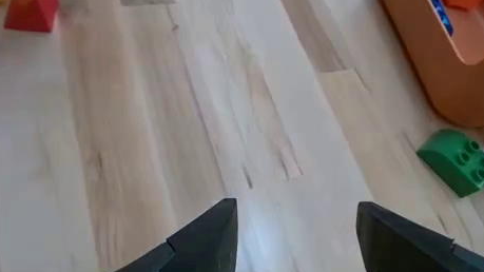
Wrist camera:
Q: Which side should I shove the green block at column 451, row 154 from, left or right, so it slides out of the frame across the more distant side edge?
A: right
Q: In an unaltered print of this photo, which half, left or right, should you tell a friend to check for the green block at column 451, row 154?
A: right
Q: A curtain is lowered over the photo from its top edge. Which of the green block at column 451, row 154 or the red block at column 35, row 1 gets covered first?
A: the red block
